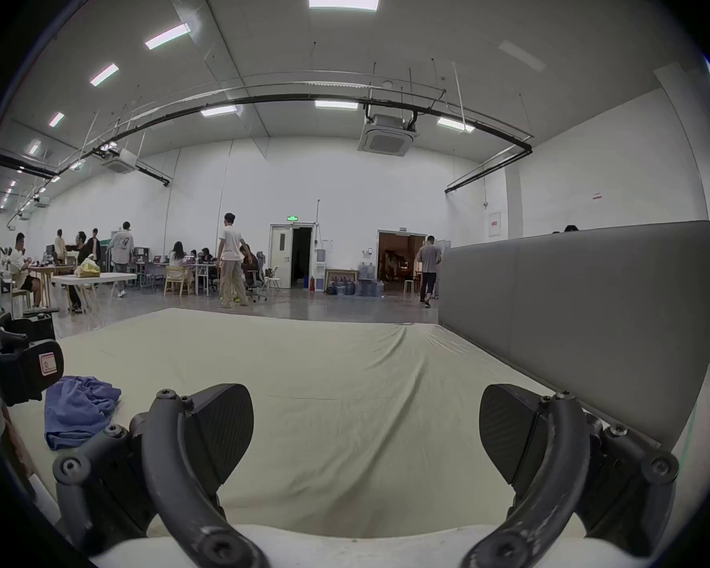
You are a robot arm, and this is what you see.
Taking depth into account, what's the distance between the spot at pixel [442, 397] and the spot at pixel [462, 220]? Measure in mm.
~8093 mm
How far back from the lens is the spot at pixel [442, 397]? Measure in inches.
Somewhere near 23 in.
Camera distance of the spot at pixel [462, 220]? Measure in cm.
I'd say 733 cm.
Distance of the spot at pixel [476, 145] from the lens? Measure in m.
About 6.06 m.
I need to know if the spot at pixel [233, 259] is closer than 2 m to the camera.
No
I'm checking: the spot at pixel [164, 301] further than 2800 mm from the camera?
Yes
